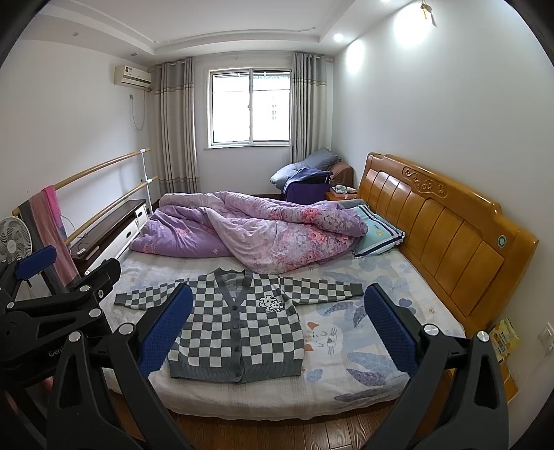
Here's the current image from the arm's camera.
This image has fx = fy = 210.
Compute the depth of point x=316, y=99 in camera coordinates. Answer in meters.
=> roughly 3.047 meters
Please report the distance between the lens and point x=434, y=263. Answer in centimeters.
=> roughly 98.4 centimeters
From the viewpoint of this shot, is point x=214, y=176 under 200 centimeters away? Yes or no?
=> no
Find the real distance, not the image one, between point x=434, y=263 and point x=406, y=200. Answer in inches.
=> roughly 21.0 inches
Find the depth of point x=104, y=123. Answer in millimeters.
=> roughly 1830 millimeters
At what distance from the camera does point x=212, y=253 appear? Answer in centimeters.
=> roughly 131.0 centimeters
